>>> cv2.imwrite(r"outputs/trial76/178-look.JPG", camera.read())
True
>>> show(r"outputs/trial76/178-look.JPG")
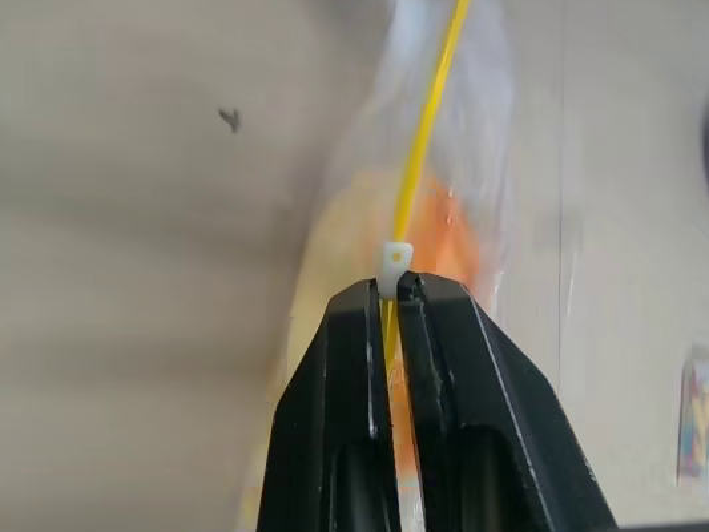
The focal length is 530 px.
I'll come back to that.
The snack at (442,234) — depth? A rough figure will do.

21 cm

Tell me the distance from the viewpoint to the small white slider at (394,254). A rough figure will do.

10 cm

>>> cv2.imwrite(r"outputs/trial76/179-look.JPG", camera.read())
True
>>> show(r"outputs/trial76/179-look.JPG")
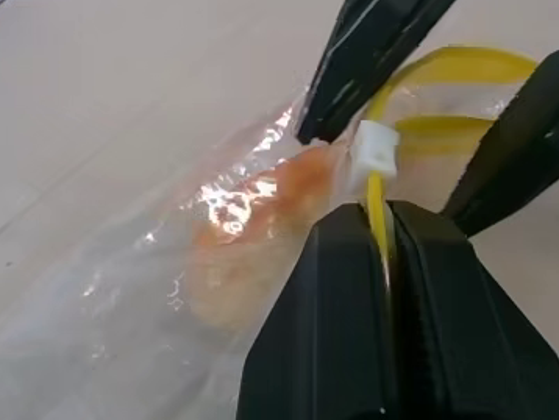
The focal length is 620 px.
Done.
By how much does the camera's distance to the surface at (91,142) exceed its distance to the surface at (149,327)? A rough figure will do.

11 cm

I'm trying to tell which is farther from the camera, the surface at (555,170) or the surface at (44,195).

The surface at (44,195)

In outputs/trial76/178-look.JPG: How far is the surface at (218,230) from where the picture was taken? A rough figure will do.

17 cm

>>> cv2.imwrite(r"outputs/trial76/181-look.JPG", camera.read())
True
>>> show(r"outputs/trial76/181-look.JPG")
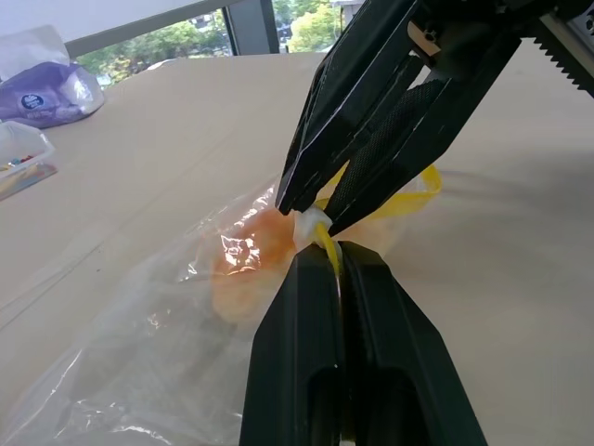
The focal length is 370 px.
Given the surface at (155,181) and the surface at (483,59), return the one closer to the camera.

The surface at (483,59)

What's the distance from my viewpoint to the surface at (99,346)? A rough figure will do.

18 cm

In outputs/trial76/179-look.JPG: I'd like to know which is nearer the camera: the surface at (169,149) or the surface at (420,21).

The surface at (420,21)

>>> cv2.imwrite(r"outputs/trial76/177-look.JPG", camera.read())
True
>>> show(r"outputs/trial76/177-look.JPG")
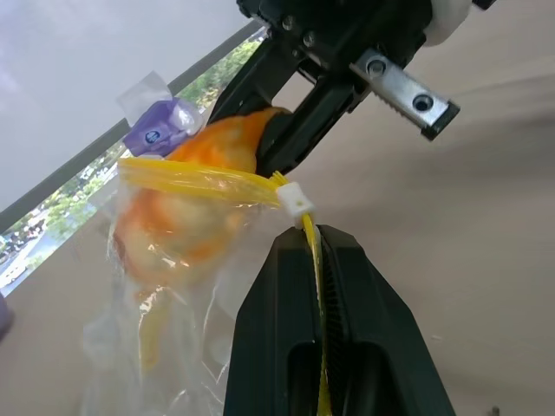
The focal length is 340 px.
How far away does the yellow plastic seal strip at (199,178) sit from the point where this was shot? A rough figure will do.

11 cm

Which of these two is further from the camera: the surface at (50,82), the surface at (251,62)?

The surface at (50,82)

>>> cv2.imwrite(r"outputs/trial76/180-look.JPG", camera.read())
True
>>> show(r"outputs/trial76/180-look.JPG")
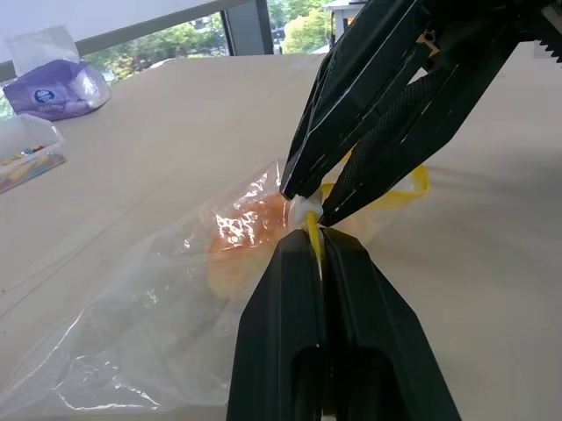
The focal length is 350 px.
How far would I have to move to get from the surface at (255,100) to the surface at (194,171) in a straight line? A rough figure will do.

16 cm

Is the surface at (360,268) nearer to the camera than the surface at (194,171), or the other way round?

The surface at (360,268)

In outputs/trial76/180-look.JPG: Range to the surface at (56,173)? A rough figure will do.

35 cm

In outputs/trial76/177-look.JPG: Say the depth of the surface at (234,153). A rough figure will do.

13 cm

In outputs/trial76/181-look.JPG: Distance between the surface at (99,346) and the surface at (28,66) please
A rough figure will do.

46 cm

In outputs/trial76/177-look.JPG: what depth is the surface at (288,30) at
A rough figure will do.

13 cm

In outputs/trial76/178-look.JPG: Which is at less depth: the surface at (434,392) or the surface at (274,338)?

The surface at (434,392)

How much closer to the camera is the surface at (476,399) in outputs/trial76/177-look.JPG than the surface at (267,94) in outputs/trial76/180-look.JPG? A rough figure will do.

31 cm

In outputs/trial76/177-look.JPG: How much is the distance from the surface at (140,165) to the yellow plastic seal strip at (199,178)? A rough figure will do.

2 cm

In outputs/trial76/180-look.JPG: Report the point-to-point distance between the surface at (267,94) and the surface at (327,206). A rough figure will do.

36 cm

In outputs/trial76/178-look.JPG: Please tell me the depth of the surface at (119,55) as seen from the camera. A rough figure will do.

15 cm

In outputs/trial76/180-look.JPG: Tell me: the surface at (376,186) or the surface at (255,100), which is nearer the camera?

The surface at (376,186)

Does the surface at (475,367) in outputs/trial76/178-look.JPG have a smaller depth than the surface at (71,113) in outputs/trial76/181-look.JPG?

Yes

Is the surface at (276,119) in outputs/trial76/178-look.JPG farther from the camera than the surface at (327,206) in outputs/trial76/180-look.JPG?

Yes

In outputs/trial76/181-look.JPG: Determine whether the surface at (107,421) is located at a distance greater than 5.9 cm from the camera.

Yes

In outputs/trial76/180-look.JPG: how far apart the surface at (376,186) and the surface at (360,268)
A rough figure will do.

4 cm

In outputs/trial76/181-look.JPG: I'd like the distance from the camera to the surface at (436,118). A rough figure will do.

10 cm

